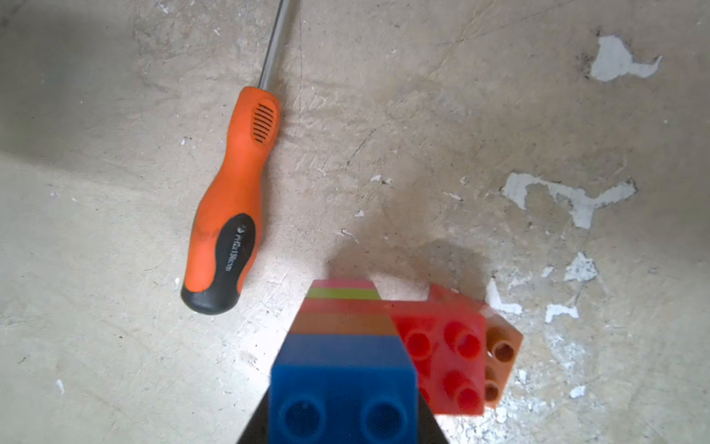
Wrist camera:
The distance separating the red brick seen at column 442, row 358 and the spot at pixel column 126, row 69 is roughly 8.7 inches.
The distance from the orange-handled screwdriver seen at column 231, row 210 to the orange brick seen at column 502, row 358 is 5.2 inches.
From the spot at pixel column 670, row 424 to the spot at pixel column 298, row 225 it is 8.3 inches.
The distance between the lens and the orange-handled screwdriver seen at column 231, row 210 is 5.8 inches.
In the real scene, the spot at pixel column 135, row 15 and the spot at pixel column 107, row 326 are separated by 6.9 inches, point to point.
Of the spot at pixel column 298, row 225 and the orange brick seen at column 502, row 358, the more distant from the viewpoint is the spot at pixel column 298, row 225.
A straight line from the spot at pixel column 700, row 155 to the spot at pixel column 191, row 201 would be 10.4 inches long.
